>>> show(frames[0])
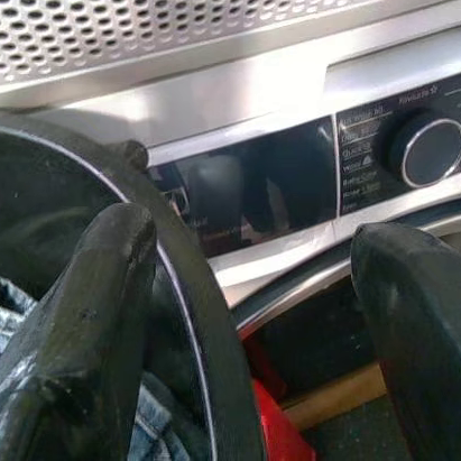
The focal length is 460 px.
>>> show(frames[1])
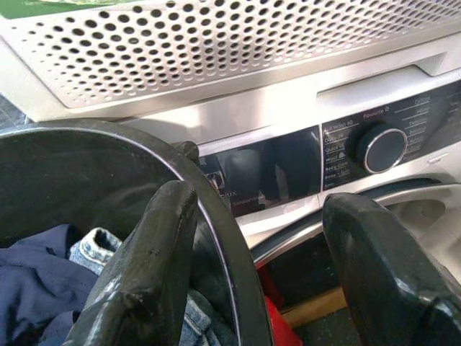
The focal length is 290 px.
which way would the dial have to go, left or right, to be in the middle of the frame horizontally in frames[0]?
left

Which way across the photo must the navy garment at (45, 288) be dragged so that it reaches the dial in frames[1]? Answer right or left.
right

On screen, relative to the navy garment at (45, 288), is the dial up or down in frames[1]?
up

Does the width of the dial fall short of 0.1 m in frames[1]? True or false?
true

